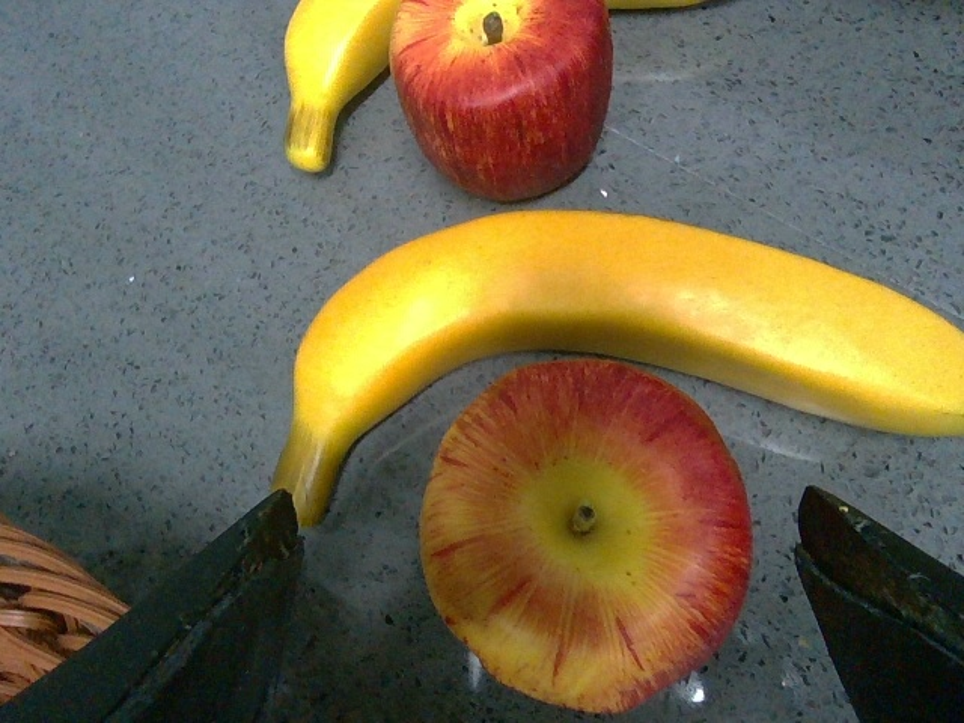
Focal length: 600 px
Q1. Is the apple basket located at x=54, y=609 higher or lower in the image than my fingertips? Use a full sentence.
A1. The apple basket located at x=54, y=609 is lower in the image.

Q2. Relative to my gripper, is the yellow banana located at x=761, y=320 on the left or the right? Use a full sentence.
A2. In the photo, the yellow banana located at x=761, y=320 is found to the right of the gripper.

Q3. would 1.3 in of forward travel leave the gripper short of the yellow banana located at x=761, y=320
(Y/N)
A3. Y

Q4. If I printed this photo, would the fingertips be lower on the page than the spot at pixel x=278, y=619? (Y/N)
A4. N.

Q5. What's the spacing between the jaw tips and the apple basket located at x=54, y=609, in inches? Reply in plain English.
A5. Straight-line range from the fingertips to the apple basket located at x=54, y=609: 3.7 in.

